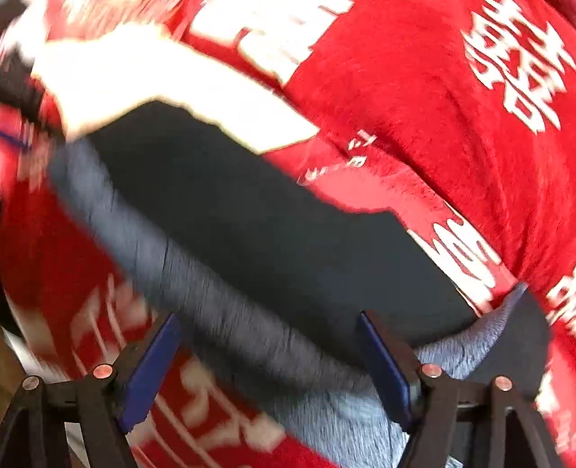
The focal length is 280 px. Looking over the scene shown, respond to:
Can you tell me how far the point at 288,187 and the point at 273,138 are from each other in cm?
14.9

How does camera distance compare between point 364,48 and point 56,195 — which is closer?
point 56,195

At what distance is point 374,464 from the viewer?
0.12 m

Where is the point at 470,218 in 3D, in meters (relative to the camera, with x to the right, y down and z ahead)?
(0.321, -0.029, 0.409)

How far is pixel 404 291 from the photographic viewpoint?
0.706 feet

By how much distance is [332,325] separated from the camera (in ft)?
0.59

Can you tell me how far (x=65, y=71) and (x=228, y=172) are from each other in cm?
40.3

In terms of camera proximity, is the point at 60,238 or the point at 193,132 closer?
the point at 60,238

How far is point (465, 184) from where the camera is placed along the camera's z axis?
0.39 metres

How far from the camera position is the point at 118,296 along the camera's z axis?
0.18 metres

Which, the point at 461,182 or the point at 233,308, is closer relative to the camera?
the point at 233,308

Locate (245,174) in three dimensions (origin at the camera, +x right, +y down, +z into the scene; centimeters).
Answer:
(-4.0, -5.6, 25.5)

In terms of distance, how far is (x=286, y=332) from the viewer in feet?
0.54

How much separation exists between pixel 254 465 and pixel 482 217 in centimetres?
47.8

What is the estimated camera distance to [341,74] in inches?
17.45

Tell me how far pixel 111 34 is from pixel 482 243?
0.89 meters

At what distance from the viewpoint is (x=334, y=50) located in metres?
0.43
